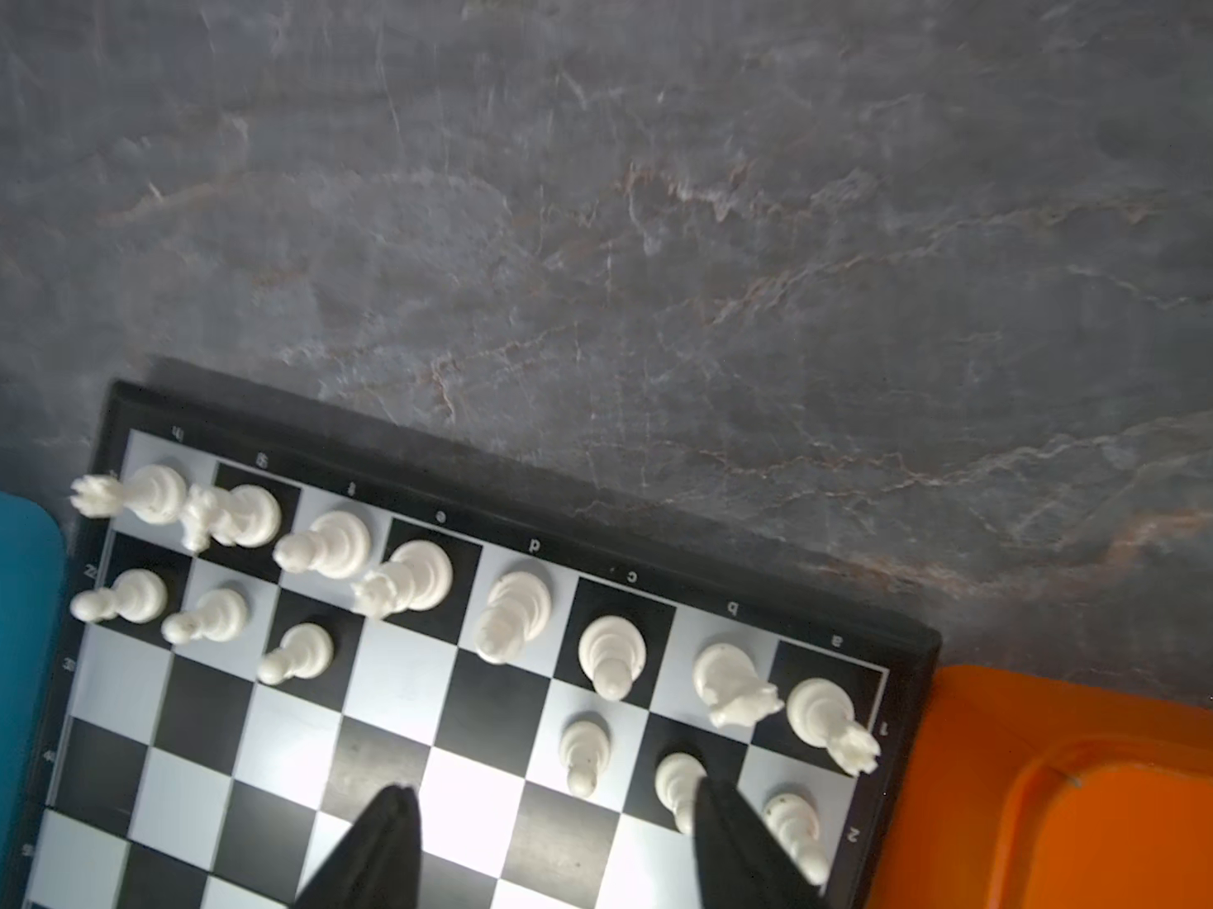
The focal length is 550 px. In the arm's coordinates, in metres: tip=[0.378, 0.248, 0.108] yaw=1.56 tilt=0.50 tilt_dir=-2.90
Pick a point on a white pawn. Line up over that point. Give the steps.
White pawn: pixel (583, 754)
Spot straight below the gripper: (581, 675)
Offset right in the image ≈ 0.001 m
Offset up in the image ≈ -0.021 m
Image right, in the arm's axes = (cos(yaw), sin(yaw)) = (cos(1.56), sin(1.56)) = (0.011, 1.000)
Image up, in the arm's axes = (-sin(yaw), cos(yaw)) = (-1.000, 0.011)
Move = offset right × image right + offset up × image up = 0.001 × (0.011, 1.000) + (-0.021) × (-1.000, 0.011) = (0.021, 0.001) m
Target = tip + move = (0.378, 0.248) + (0.021, 0.001) = (0.399, 0.249) m
Length of the move = √(0.021² + 0.001²) = 0.021 m
Already lined up (within 0.02 m)? 0.021 ≥ 0.02, so no
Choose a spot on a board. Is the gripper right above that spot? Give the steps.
Board: pixel (406, 669)
Spot straight below the gripper: (581, 675)
Offset right in the image ≈ -0.057 m
Offset up in the image ≈ -0.003 m
Image right, in the arm's axes = (cos(yaw), sin(yaw)) = (cos(1.56), sin(1.56)) = (0.011, 1.000)
Image up, in the arm's axes = (-sin(yaw), cos(yaw)) = (-1.000, 0.011)
Move = offset right × image right + offset up × image up = -0.057 × (0.011, 1.000) + (-0.003) × (-1.000, 0.011) = (0.002, -0.057) m
Target = tip + move = (0.378, 0.248) + (0.002, -0.057) = (0.380, 0.191) m
Length of the move = √(0.002² + (-0.057)²) = 0.057 m
Lined up (within 0.02 m)? 0.057 ≥ 0.02, so no
